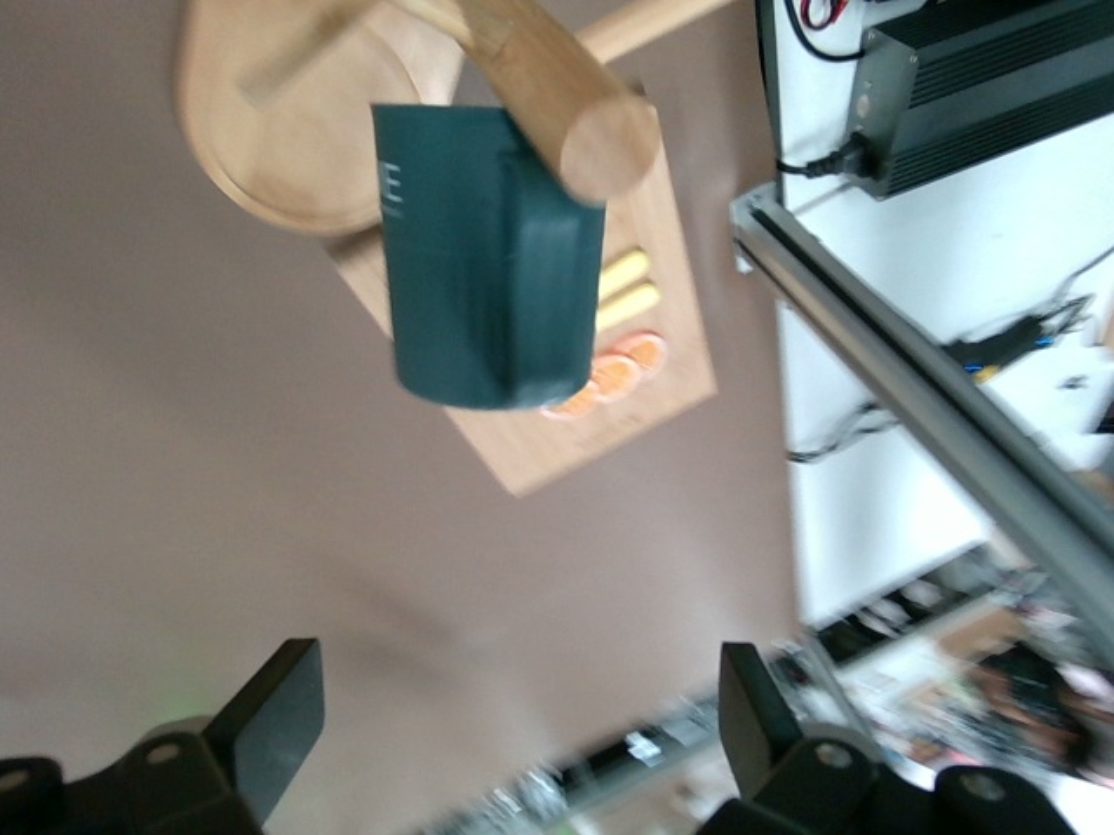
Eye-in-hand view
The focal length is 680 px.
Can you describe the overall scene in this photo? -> A dark teal container with wooden-handled utensils appears over a wooden board holding yellow sticks and citrus-like slices, with a round wooden piece nearby on a brownish surface. Two black gripper fingers show at the bottom. On the right are a metal rail, a black electronic box and cables on a white surface, with a cluttered area beyond.
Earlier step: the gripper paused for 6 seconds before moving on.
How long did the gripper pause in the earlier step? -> It paused for 6 seconds.
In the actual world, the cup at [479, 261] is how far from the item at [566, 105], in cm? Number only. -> 5.4
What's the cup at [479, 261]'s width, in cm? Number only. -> 6.3
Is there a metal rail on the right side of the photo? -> Yes, there is.
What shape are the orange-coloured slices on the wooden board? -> They are round, flat discs.
